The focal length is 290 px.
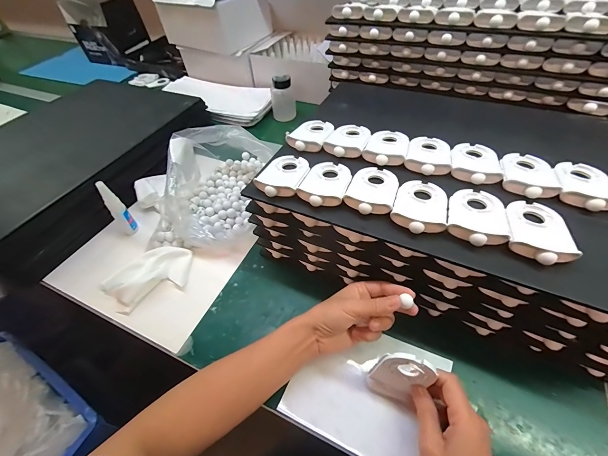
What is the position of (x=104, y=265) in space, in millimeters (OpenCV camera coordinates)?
(-328, 61, 472)

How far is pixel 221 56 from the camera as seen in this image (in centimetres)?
83.3

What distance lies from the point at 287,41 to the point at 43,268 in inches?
31.82

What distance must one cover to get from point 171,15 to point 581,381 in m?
1.076

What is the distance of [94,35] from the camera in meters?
1.027

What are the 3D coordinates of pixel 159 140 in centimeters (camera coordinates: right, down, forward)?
(-29.0, -17.5, 57.8)

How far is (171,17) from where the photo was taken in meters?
0.755

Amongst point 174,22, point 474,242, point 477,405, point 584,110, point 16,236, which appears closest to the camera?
point 474,242

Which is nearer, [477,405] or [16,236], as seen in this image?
[477,405]

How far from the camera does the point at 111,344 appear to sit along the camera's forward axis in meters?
0.911

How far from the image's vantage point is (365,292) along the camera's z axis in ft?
1.183

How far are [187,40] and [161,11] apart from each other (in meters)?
0.090

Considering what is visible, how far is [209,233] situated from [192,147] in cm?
17.7

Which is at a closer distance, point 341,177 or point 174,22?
point 341,177

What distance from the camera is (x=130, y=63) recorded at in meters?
1.047

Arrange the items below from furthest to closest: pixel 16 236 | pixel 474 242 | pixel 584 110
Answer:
pixel 584 110, pixel 16 236, pixel 474 242

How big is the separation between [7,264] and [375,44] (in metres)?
0.694

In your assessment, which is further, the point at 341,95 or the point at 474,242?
the point at 341,95

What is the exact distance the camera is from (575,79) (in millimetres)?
447

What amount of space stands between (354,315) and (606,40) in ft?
1.702

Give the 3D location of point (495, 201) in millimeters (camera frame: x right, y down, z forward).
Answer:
(226, -31, 339)

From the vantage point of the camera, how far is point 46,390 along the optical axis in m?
0.609

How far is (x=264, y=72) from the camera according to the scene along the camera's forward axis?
2.661ft
